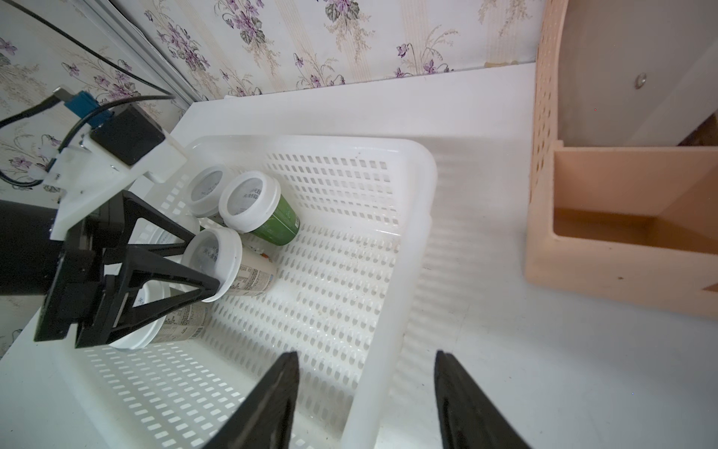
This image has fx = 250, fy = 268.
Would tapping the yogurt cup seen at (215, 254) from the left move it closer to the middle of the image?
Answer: yes
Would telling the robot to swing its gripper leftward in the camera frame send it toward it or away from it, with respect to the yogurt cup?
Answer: toward it
